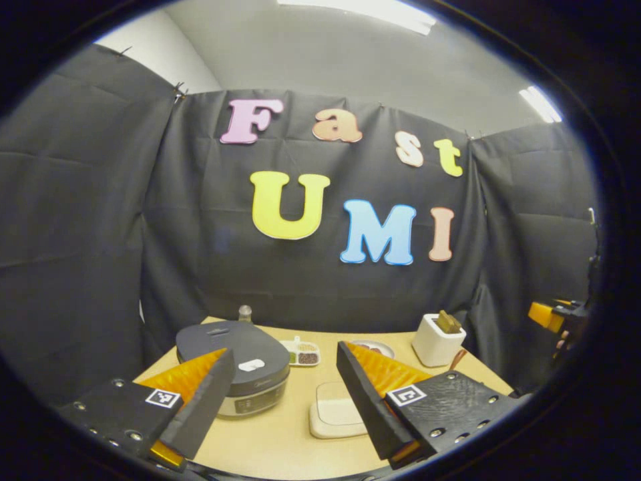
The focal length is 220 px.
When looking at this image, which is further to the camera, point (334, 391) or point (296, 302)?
point (296, 302)

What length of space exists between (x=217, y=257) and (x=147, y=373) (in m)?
0.64

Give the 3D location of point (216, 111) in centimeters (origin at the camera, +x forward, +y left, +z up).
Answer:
(84.2, 51.7, 79.7)

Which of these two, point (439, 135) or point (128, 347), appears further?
point (439, 135)

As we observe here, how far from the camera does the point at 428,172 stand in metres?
1.02

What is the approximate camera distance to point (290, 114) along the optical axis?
91.4 cm

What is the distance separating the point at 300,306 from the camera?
93.1 cm

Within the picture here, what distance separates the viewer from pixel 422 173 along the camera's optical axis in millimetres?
1011

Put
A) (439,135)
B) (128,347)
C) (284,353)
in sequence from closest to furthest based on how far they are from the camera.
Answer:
(284,353) < (128,347) < (439,135)

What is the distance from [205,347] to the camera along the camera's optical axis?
0.35 metres

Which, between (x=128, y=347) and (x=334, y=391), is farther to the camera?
(x=128, y=347)

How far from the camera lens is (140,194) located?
2.448 feet

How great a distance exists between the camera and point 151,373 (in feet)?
1.14

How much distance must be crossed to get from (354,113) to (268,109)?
18.03 inches

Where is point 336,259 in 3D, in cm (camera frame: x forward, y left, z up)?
(94.8, -7.2, -9.6)

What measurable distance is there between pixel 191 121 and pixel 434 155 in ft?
4.51

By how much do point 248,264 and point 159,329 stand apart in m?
0.67

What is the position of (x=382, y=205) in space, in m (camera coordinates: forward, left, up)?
(0.975, -0.301, 0.188)

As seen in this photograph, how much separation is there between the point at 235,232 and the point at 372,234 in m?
0.62

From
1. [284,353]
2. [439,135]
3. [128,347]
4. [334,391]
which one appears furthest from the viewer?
[439,135]

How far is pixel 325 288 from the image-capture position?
94.4cm

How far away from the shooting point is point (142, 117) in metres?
0.63

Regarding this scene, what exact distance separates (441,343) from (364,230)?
2.072 feet
